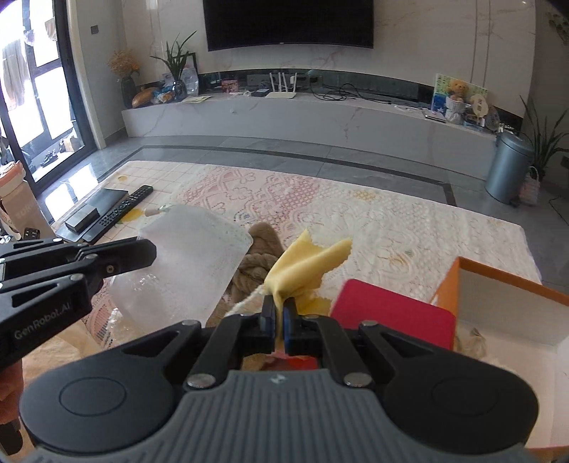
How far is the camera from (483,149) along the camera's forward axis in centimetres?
123.7

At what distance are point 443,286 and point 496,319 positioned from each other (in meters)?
0.120

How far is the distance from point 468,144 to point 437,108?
1.075 ft

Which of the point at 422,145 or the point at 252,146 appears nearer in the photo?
the point at 422,145

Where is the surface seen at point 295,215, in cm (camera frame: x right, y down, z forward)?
(2.4, -4.7, 50.7)

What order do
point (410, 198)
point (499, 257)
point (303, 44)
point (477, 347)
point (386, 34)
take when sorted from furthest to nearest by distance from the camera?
point (303, 44), point (386, 34), point (410, 198), point (499, 257), point (477, 347)

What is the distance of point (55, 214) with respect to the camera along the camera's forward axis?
1.374 meters

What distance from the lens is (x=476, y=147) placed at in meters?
1.253

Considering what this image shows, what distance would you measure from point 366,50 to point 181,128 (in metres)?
1.552

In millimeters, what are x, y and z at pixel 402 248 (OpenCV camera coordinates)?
(207, 15, 430)

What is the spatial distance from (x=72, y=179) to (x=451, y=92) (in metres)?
2.975

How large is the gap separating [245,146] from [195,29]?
1124mm

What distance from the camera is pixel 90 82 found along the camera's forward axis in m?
1.659

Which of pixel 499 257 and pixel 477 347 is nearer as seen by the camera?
pixel 477 347

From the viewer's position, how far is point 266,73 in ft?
5.540

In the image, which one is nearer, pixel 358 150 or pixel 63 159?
pixel 358 150

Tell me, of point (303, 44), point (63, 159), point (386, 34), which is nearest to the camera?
point (386, 34)

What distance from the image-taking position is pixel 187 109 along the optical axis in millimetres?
1825

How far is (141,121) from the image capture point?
2.047 m

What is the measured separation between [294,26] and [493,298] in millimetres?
1788

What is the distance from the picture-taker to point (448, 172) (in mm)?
1423

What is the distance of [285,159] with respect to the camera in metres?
1.573

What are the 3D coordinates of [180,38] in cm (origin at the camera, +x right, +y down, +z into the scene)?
(-84.2, -165.4, 159.7)
